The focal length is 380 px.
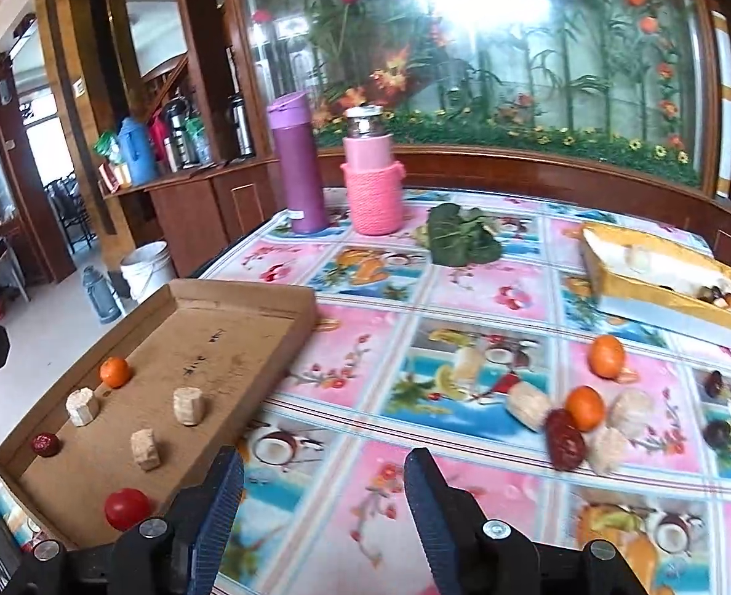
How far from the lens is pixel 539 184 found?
119.1 centimetres

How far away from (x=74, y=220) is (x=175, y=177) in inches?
123.74

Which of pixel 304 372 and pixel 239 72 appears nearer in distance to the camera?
pixel 304 372

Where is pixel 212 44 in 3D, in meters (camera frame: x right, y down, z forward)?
(-0.632, -1.186, 1.337)

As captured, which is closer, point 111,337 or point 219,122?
point 111,337

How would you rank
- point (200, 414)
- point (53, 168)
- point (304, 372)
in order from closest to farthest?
point (200, 414) < point (304, 372) < point (53, 168)

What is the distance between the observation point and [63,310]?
2.229 m

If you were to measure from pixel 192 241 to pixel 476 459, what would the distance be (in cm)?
172.8

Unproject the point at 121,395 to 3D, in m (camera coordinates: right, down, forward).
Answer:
(-0.231, 0.086, 0.296)

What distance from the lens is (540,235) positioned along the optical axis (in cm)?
51.6

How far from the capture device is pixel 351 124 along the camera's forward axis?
487 millimetres

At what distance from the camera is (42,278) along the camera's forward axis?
2.810m

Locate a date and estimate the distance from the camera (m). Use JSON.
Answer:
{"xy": [564, 440], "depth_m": 0.205}

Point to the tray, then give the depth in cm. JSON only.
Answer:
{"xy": [241, 292], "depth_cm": 38.6}

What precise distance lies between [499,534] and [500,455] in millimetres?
177

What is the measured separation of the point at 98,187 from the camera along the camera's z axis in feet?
5.835

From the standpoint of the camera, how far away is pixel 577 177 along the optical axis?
1.120m

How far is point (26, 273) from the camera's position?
279.4cm

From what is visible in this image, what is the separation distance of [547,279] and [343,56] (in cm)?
126.1
